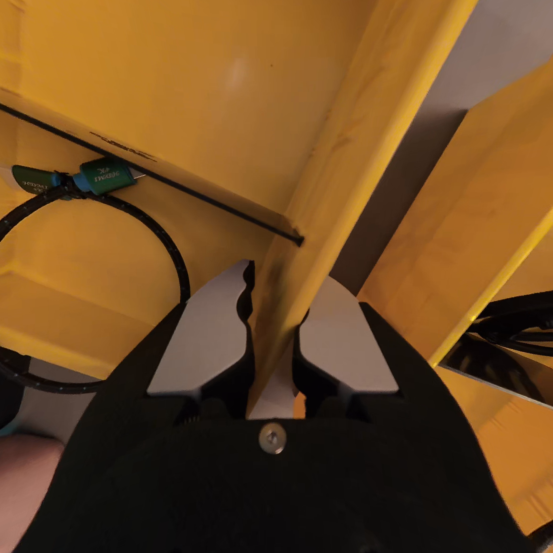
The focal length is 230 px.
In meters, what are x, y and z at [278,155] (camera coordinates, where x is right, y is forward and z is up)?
(0.001, 0.157, 0.082)

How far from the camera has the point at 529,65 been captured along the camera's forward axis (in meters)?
0.14

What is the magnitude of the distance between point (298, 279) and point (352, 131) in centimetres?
6.1

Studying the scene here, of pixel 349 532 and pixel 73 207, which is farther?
pixel 73 207

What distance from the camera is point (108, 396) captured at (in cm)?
6.2

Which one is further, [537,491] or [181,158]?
[537,491]

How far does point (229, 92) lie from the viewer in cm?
14.5

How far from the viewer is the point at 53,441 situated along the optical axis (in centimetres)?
25.5

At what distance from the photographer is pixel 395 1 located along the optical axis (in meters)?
0.10

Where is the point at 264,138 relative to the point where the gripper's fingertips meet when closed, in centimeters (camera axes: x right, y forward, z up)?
(-0.6, 0.8, 8.5)

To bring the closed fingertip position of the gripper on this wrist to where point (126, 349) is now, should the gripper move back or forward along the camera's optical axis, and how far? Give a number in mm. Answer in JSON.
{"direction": "forward", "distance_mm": 32}

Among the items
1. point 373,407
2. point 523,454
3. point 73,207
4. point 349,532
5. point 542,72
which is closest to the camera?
point 349,532

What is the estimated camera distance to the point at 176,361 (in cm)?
7.1

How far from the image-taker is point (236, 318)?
8.7 centimetres

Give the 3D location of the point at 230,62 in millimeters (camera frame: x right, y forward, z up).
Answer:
(-28, 140, 129)

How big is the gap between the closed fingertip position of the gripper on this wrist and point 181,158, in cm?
9.8

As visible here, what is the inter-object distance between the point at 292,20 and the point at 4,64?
0.17 meters

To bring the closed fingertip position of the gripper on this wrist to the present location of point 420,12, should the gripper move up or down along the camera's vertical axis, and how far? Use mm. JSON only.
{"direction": "up", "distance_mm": 71}

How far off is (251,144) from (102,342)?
0.18 meters

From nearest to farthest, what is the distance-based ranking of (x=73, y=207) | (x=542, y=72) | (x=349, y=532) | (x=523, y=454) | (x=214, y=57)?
(x=349, y=532), (x=542, y=72), (x=214, y=57), (x=73, y=207), (x=523, y=454)

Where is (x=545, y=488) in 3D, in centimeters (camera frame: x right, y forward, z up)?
(20.9, 18.0, -16.4)

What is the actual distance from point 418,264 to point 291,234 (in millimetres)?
72

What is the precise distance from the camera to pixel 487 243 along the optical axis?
0.280 feet

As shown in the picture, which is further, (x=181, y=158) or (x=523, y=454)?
(x=523, y=454)

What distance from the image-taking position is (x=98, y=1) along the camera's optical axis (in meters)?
0.13

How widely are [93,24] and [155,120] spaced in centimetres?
5.5

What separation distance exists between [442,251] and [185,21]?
0.19 m
